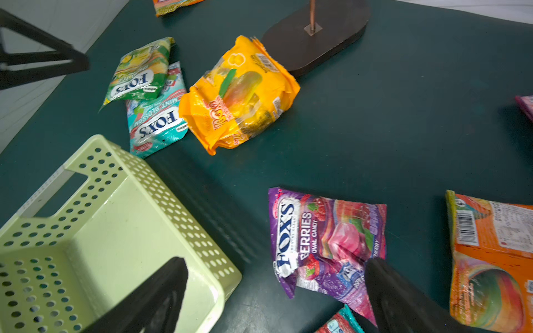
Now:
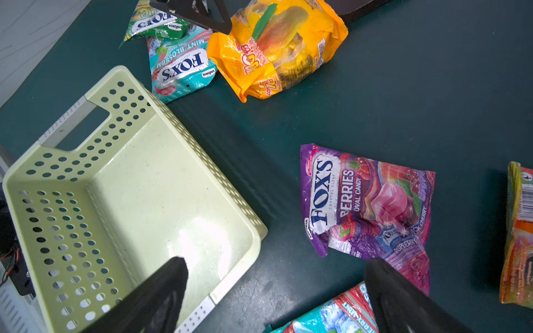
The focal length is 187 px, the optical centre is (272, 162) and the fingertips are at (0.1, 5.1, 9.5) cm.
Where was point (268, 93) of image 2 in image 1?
[236, 143]
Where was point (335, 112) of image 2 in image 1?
[297, 155]
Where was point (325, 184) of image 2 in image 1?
[287, 228]
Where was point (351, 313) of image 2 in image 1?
out of view
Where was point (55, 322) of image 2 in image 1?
out of view
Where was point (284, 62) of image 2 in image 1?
[246, 117]
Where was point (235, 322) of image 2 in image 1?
out of view
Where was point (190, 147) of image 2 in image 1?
[160, 204]
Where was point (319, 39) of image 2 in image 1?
[274, 97]
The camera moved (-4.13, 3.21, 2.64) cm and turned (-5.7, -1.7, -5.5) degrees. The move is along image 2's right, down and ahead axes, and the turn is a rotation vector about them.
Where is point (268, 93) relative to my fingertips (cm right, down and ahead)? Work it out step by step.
In image 1: (236, 143)
Lens distortion: small, but non-square pixels can throw off triangulation
Depth: about 27.9 cm
Right of the camera: about -0.6 cm
Down from the camera: about -9.6 cm
Offset = (right, down, depth) - fingertips = (-0.6, -9.6, 27.9) - (0.1, 5.1, 9.5) = (-0.7, -14.7, 18.4) cm
Between the fingers? no
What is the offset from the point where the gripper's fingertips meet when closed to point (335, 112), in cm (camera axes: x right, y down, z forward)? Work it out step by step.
In image 1: (297, 155)
Lens distortion: small
Corrected for the turn = (297, 155) rotated by (5.7, 1.7, 5.5) degrees = (304, 139)
Parallax in x = 304 - 335 = -31 px
Pixels from centre = 304 - 272 = 32 px
Depth = (focal length * move right - pixels from centre * move ahead) / parallax = (187 * (-4.13) - 32 * 2.64) / (-31) = (-772.31 - 84.48) / (-31) = -856.79 / (-31) = 27.6 cm
Right of the camera: about 9.2 cm
Down from the camera: about -6.9 cm
Offset = (right, down, depth) - fingertips = (9.2, -6.9, 27.6) - (0.1, 5.1, 9.5) = (9.1, -12.0, 18.1) cm
Between the fingers? no
